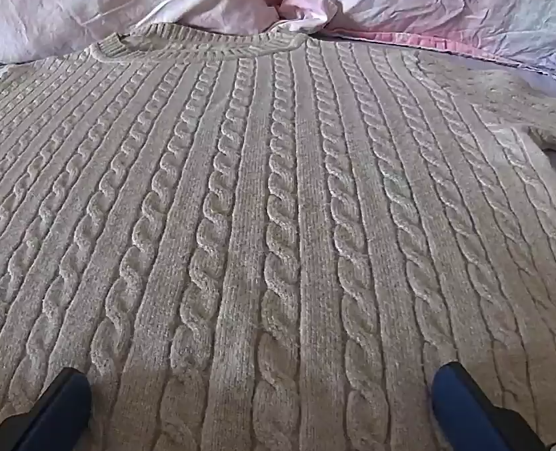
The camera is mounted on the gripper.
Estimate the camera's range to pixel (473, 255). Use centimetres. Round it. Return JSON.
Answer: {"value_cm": 15}
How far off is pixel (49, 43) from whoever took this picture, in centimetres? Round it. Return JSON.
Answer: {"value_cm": 38}
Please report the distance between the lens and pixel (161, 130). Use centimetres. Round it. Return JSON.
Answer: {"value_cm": 23}
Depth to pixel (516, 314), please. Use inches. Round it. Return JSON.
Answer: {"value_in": 5}
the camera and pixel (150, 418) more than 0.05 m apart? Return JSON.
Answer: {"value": true}
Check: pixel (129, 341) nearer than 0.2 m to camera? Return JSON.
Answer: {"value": true}
